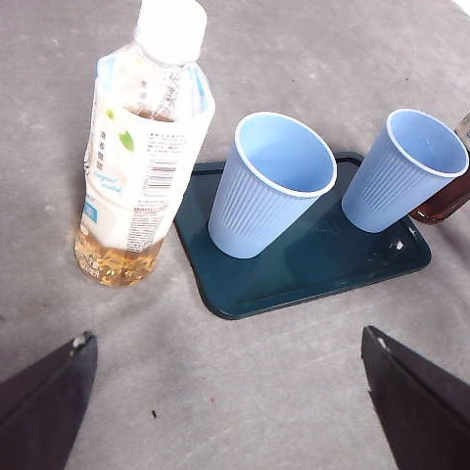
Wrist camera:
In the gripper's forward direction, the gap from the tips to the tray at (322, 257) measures 11 in.
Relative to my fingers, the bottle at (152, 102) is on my left.
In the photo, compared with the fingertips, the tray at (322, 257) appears higher.
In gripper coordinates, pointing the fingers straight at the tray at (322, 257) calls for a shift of 3 in right and 4 in down.
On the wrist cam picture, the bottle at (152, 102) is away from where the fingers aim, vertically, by 2 in up.
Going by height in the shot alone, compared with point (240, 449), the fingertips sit higher.
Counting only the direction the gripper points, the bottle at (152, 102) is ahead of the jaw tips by 5 in.
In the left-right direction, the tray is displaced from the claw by 3 in right.
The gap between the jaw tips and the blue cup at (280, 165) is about 11 in.
